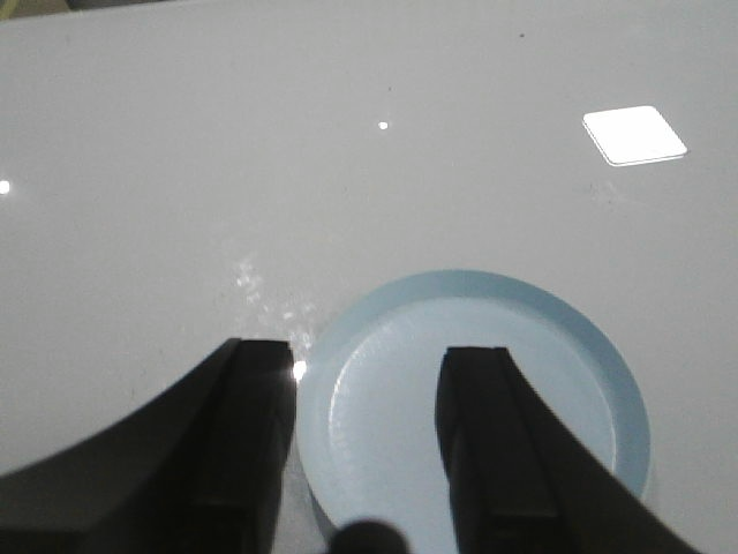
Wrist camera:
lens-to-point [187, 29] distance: 630 millimetres
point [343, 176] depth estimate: 457 millimetres
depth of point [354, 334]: 357 millimetres
